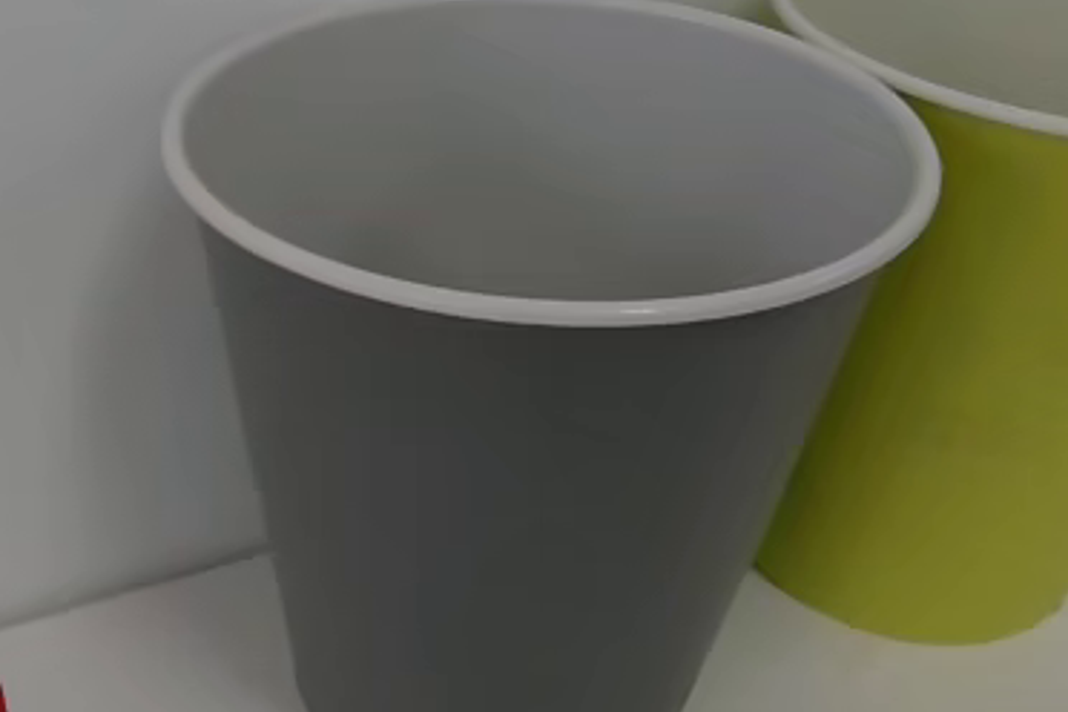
The longest measurement of the gray bin at (535, 466) is around 10.2 in.
The Euclidean distance from the light green bin at (966, 409) to the gray bin at (535, 466) measures 7.6 in.
The gray bin at (535, 466) measures 7.2 in across.
Between the gray bin at (535, 466) and the light green bin at (966, 409), the lens is nearest to the gray bin.
